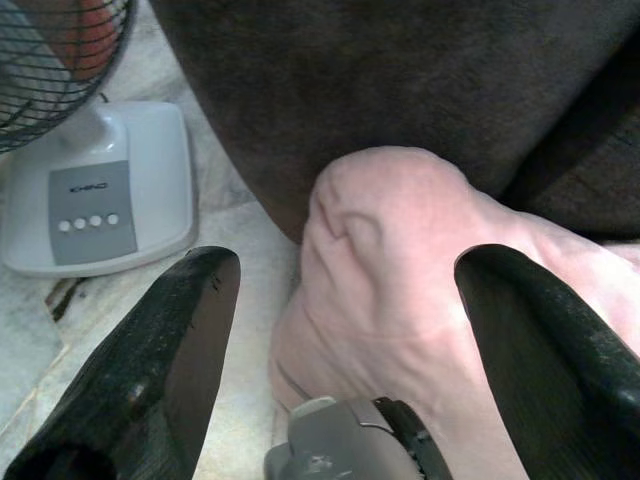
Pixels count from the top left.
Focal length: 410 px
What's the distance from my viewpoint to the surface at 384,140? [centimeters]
23.1
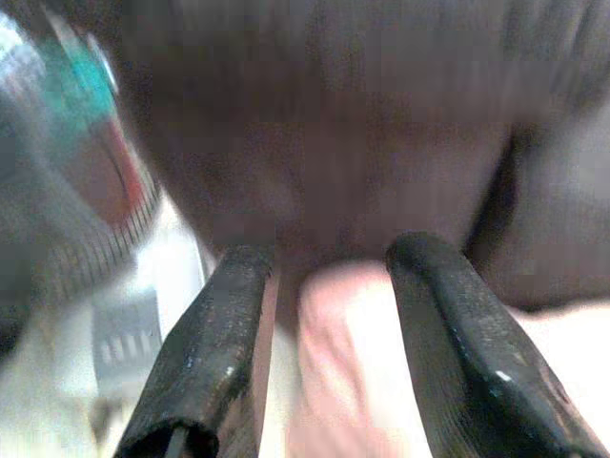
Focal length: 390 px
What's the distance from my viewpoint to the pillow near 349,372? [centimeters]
27.3
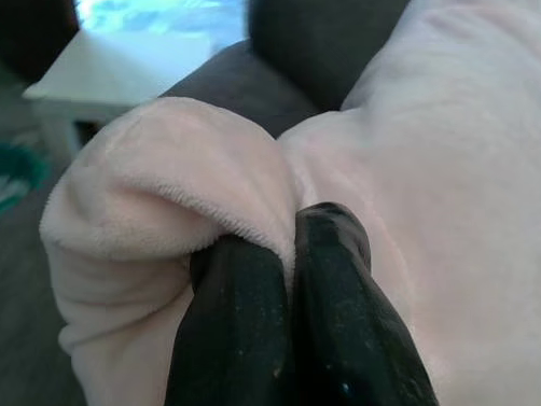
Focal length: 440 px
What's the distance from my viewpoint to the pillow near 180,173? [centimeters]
7.6
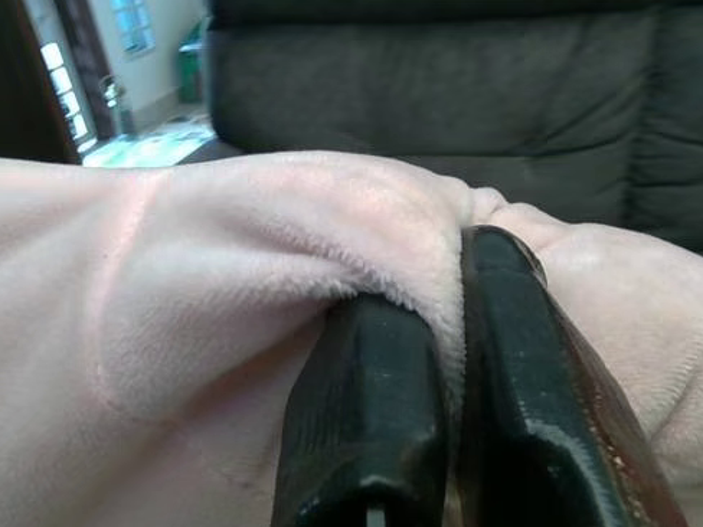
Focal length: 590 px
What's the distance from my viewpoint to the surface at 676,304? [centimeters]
8.7
